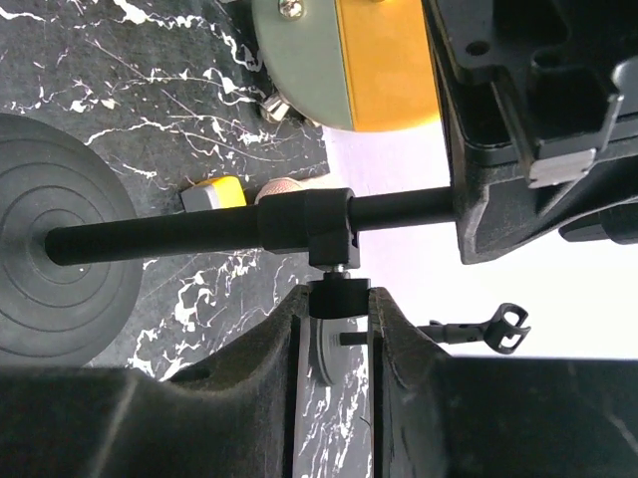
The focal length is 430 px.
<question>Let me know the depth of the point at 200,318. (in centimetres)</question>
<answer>Judging by eye, the point at 200,318 is 31.0cm from the camera.</answer>
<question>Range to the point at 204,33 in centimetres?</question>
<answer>The point at 204,33 sits 35.2cm from the camera.</answer>
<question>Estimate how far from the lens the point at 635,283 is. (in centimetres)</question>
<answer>The point at 635,283 lies at roughly 58.8cm from the camera.</answer>
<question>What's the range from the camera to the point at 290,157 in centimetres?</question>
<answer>Measured from the camera, the point at 290,157 is 49.6cm away.</answer>
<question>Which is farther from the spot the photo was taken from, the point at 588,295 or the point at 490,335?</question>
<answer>Of the point at 588,295 and the point at 490,335, the more distant from the viewpoint is the point at 588,295.</answer>
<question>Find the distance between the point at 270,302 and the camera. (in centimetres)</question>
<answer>From the viewpoint of this photo, the point at 270,302 is 41.3cm away.</answer>
